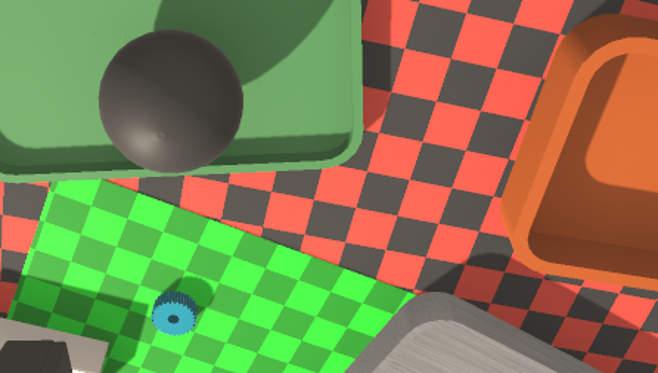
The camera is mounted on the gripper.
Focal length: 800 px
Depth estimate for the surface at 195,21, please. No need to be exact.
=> 33 cm
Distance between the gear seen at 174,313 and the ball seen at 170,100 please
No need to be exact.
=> 15 cm
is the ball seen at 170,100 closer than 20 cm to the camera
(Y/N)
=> N
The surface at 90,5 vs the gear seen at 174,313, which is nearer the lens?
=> The surface at 90,5
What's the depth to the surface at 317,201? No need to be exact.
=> 38 cm
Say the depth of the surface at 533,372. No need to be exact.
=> 43 cm
